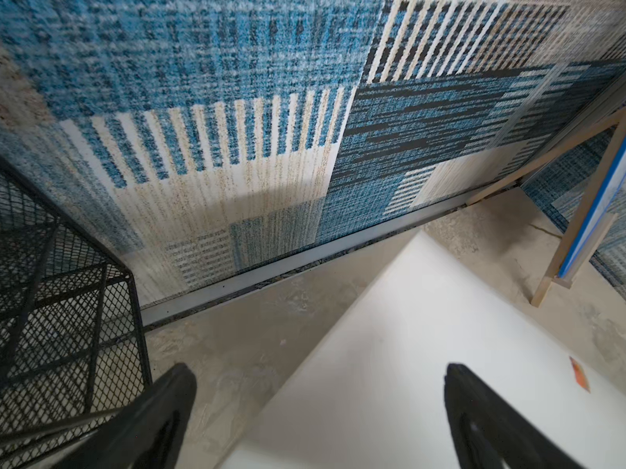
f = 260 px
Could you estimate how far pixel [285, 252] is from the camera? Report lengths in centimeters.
41.5 cm
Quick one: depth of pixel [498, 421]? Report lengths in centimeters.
6.8 cm
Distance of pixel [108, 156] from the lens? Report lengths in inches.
7.6 in
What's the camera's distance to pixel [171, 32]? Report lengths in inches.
6.0 in
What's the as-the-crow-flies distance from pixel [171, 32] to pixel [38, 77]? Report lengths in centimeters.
7.4 cm
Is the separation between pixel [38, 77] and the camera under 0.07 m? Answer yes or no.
no
